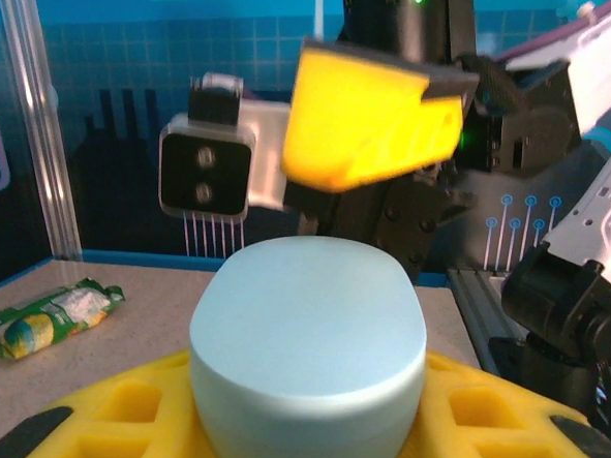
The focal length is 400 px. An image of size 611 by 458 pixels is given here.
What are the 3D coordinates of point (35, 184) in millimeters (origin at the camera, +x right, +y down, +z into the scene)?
(-497, -82, 729)

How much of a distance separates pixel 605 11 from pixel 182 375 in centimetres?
36.3

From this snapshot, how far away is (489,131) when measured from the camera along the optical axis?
228 millimetres

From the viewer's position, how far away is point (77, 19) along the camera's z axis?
661 mm

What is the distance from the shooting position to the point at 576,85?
0.248 m

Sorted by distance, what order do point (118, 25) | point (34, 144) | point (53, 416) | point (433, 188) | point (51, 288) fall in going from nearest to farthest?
point (53, 416) < point (433, 188) < point (51, 288) < point (118, 25) < point (34, 144)

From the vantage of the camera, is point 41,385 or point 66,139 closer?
point 41,385

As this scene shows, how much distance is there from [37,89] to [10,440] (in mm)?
814

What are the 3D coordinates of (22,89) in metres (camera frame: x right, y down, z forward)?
(-0.488, -0.241, 0.679)

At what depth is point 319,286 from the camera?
0.235ft

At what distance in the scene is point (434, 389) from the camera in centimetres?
6.8

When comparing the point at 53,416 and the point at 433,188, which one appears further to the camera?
the point at 433,188

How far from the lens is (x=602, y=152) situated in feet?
1.965

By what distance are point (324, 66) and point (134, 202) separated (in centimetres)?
73.4

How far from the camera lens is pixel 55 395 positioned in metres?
0.407

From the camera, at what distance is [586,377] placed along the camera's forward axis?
34.7 cm

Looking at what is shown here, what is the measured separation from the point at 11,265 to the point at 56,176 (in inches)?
6.91

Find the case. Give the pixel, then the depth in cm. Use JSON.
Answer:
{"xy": [308, 348], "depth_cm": 5.9}
